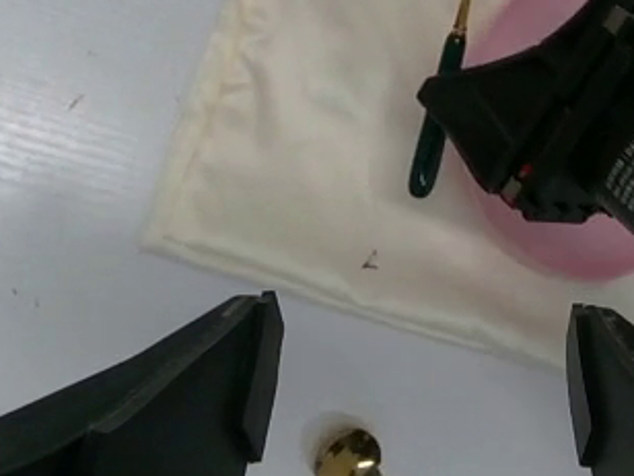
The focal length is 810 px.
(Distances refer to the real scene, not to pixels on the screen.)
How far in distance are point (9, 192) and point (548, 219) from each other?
0.26 meters

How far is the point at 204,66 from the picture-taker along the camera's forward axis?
445mm

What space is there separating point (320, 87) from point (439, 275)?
5.17 inches

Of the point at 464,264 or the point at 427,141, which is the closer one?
the point at 427,141

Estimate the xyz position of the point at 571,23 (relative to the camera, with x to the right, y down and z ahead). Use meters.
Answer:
(0.100, -0.085, 0.309)

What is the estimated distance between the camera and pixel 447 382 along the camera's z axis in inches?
19.67

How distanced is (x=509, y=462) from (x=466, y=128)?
257mm

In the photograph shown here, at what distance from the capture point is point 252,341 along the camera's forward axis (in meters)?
0.15

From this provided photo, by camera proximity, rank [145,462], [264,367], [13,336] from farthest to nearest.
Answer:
[13,336] > [264,367] > [145,462]

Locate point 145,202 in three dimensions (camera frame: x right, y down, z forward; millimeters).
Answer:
(-88, -18, 441)

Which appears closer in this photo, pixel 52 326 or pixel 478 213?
pixel 52 326

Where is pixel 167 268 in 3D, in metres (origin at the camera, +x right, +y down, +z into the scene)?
(-0.077, 0.016, 0.447)

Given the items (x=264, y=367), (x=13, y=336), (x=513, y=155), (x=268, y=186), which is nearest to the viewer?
(x=264, y=367)

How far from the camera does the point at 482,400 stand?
1.667ft

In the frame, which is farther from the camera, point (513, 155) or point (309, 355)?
point (309, 355)

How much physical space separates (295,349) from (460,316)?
10.2 centimetres

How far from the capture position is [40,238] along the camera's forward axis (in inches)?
16.86

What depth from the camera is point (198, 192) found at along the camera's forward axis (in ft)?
1.46

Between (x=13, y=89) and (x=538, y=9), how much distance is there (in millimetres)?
303

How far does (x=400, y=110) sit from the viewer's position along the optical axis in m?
0.48

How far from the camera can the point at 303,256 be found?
463 millimetres

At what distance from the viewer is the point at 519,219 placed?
1.632ft

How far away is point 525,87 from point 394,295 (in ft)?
0.59
